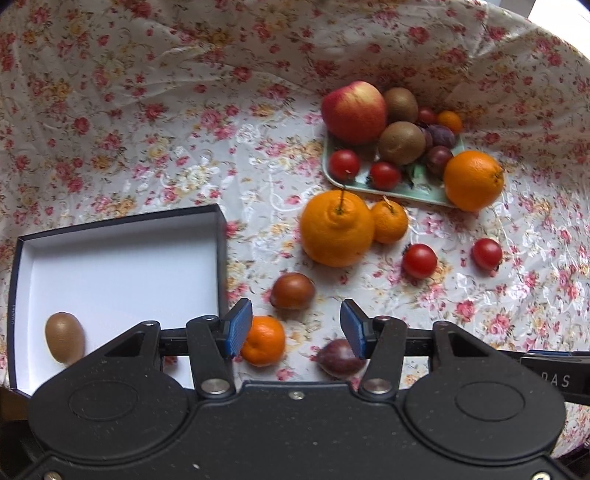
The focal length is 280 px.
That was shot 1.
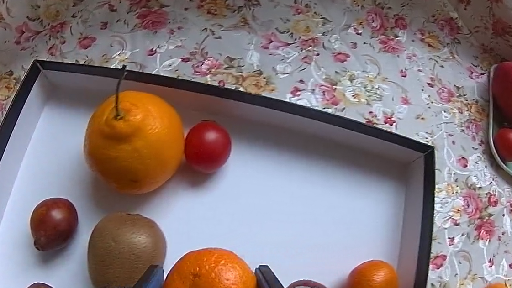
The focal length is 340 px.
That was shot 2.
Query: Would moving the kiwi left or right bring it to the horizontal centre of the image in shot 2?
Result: Right.
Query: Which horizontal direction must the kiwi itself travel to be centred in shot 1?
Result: Left.
